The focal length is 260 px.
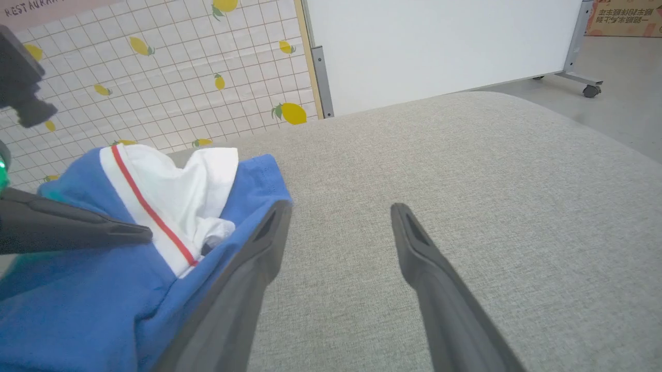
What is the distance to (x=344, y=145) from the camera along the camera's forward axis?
310mm

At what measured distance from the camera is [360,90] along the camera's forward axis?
1.018 meters

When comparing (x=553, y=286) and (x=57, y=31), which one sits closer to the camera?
(x=553, y=286)

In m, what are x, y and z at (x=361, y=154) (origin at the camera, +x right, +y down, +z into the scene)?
(0.036, -0.034, 0.287)

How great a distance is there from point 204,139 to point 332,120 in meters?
0.628

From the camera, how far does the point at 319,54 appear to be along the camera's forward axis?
0.896 meters

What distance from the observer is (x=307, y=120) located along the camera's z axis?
0.866 metres

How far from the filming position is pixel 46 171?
2.765ft

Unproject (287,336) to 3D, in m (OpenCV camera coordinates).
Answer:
(-0.024, 0.090, 0.151)

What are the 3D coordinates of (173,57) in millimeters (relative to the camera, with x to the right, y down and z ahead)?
(-438, -360, 707)

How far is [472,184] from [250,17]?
72.4cm

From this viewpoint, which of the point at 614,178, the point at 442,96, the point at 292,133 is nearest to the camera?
the point at 614,178

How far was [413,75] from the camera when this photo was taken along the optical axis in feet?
3.322

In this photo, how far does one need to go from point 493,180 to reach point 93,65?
988mm

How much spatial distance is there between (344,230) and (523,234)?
0.429 ft

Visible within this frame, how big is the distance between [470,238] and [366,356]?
0.110m

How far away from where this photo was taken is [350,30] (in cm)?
89.2

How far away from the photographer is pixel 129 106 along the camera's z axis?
0.763 meters

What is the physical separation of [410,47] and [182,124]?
855 millimetres

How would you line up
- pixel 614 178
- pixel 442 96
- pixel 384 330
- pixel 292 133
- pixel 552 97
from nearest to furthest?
pixel 384 330
pixel 614 178
pixel 292 133
pixel 442 96
pixel 552 97

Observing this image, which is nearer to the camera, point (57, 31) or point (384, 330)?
point (384, 330)

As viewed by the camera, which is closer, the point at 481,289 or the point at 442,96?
the point at 481,289

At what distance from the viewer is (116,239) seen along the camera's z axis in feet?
0.443
